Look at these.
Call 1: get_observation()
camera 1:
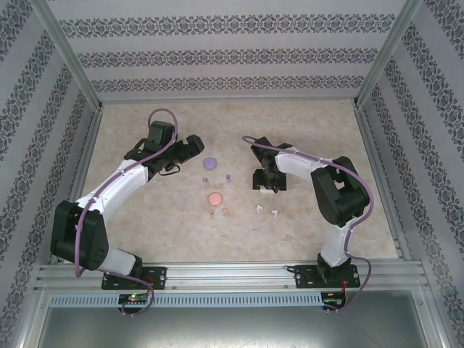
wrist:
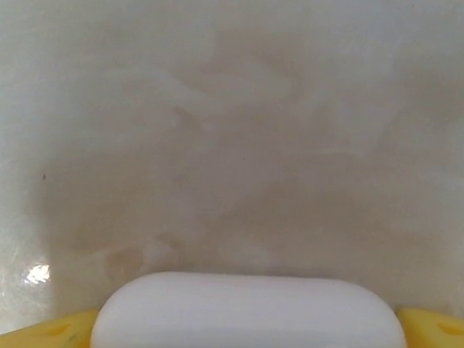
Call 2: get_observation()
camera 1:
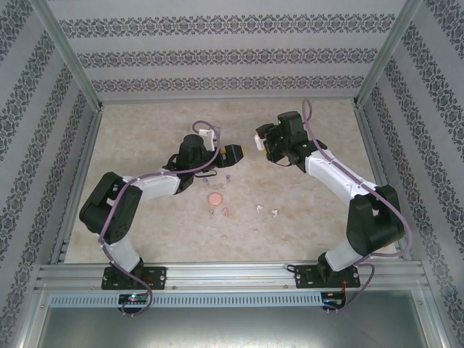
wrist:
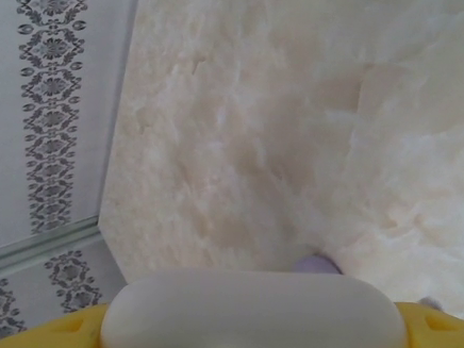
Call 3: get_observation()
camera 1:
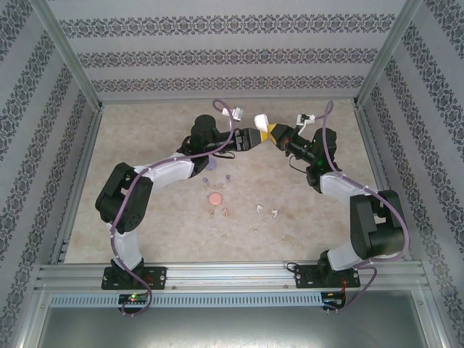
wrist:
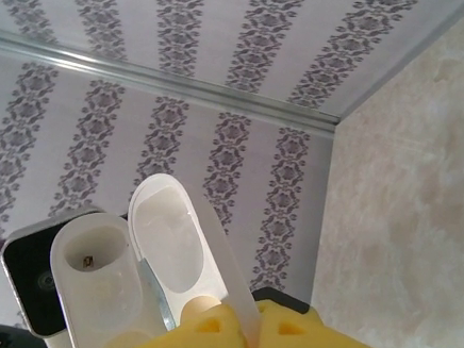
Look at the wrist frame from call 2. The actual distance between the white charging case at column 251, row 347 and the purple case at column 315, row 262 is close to 24.7 centimeters.
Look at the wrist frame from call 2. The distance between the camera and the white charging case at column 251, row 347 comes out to 7.1 centimeters.
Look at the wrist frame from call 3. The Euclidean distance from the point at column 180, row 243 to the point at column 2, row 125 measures 84.7 centimeters.
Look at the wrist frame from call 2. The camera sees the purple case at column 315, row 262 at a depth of 30.9 centimeters.
